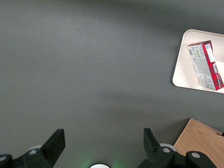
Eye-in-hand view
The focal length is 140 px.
- Measure how much further back the spot at <38, 121> is relative to the red cookie box at <206, 65>. Tell me briefly.
- 0.131 m.
- I'd like the distance from the camera to the spot at <13, 116>. Answer in a sentence.
- I'd say 0.683 m.
- What's the straight distance from the tray at <182, 66> over to the red cookie box at <206, 65>? Tell me briefly.
- roughly 0.101 m
- Please tell me whether the spot at <31, 6> or the spot at <2, 114> is farther from the camera. Answer in a sentence.
- The more distant is the spot at <2, 114>.
